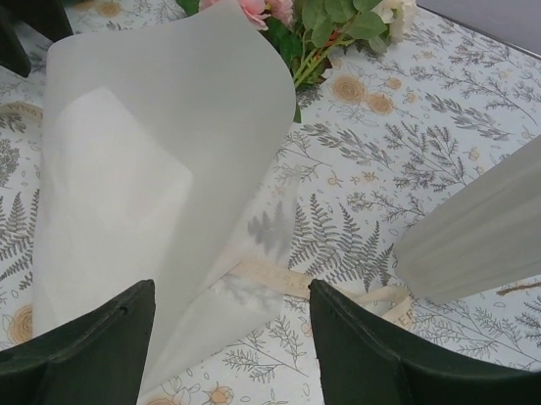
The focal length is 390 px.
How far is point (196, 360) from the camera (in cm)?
34.6
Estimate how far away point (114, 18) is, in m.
0.48
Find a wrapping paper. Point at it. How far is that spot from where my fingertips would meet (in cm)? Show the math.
Where the fingertips would meet: pixel (230, 288), depth ~ 14.9 cm
Wrapping paper: pixel (481, 242), depth ~ 26.3 cm
Ahead = object depth - fingertip depth = 26.3 - 14.9 = 11.4 cm
Right of the fingertips ~ 17.2 cm
Down from the fingertips ~ -1.7 cm
Total distance = sqrt(ahead**2 + right**2 + down**2) = sqrt(11.4**2 + 17.2**2 + (-1.7)**2) = 20.7 cm
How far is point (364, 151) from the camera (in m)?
0.43
